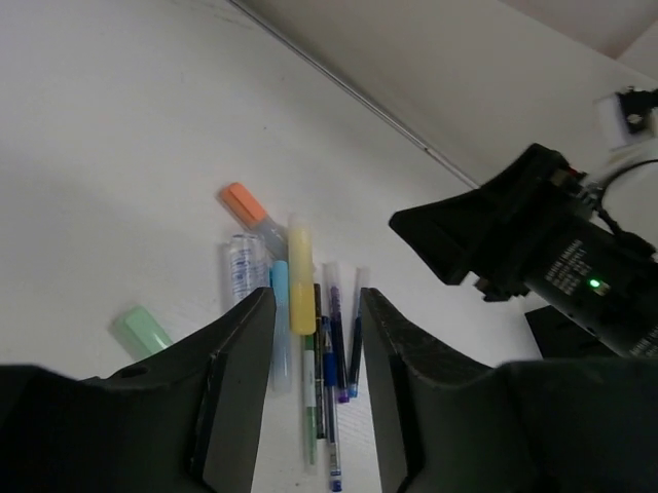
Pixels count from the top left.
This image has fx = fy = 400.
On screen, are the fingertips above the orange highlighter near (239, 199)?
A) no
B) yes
A
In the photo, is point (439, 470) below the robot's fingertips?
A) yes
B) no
A
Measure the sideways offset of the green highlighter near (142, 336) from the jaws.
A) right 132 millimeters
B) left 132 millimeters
B
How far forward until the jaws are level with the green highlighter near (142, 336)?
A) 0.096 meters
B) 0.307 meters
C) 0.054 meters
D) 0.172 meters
C
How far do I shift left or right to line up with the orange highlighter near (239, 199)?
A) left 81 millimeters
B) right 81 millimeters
A
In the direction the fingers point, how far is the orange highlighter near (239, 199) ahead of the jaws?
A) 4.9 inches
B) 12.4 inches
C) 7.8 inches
C
